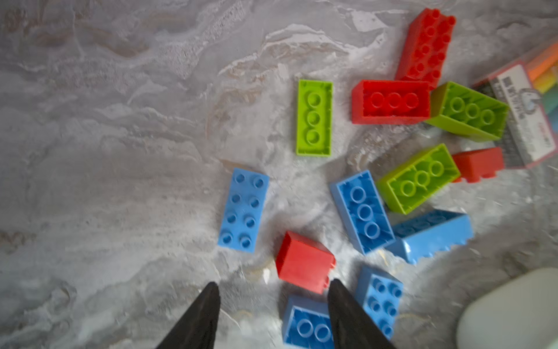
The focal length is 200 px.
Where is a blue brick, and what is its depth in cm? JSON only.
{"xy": [244, 209], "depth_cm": 16.7}
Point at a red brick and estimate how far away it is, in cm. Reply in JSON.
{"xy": [304, 261], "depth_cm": 16.0}
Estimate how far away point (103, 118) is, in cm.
17.7
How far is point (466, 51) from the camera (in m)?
0.204
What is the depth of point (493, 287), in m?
0.205
